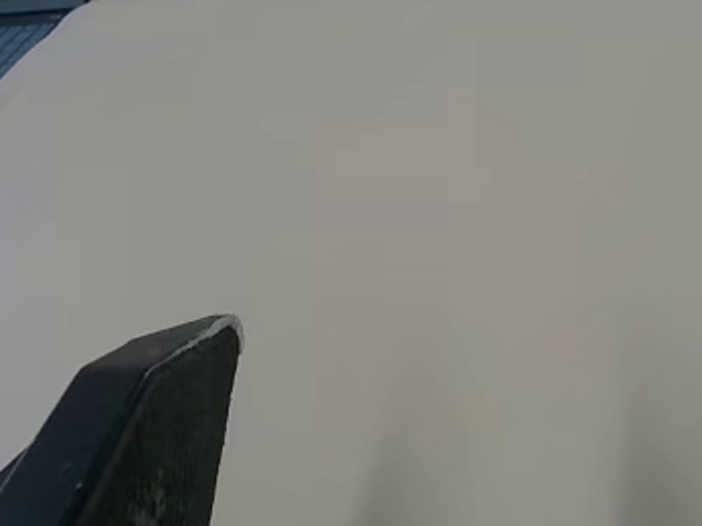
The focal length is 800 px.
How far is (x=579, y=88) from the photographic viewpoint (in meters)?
0.220

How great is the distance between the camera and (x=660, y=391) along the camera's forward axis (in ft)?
0.466

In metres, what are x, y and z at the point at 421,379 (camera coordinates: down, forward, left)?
(0.023, 0.159, -0.014)

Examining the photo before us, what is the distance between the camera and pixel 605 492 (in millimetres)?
132

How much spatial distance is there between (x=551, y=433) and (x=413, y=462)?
0.026 metres

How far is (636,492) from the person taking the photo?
0.426 feet

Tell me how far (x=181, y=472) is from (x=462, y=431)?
7.9cm

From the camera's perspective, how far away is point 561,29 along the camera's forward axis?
0.803 feet

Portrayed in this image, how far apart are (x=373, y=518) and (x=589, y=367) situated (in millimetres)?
50

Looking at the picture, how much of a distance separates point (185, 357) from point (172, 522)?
0.052 ft

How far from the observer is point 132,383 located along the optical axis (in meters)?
0.075

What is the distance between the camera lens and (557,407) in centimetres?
14.7

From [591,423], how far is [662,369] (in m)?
0.018

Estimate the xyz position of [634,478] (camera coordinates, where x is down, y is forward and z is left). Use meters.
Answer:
(0.037, 0.132, -0.048)

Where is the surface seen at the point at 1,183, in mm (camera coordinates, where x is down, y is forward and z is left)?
(-25, 260, 107)

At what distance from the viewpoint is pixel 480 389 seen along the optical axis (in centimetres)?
15.4

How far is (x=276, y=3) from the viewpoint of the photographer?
0.308 m
